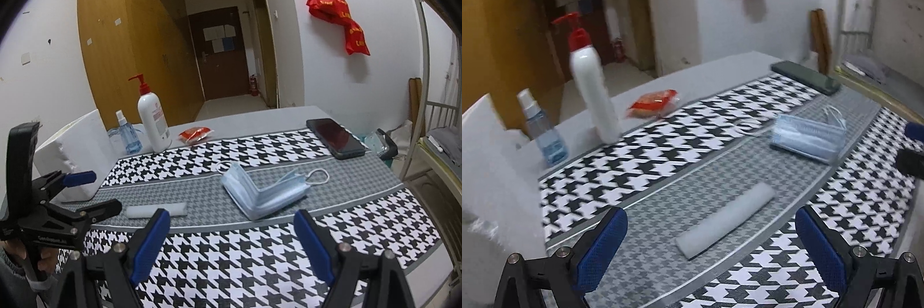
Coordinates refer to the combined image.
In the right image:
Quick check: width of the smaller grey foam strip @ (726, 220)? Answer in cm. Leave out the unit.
2.4
